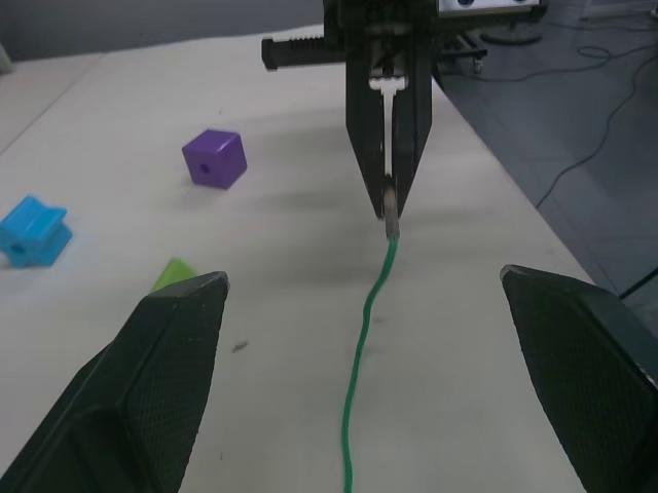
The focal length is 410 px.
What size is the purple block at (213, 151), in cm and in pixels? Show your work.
Actual size ≈ 4.2 cm
Edge pixels: (207, 131), (226, 188)
Apparent size = √((226 − 207)² + (188 − 131)²) = 60 px
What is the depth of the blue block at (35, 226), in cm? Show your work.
Actual size ≈ 3.8 cm
Edge pixels: (35, 198), (35, 264)
Apparent size = 264 − 198 = 66 px
Distance from the camera = focal length × actual size / apparent size = 410 × 3.8 / 66 = 23.6 cm
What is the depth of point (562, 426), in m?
0.076
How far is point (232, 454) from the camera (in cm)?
14.4
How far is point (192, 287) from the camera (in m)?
0.084
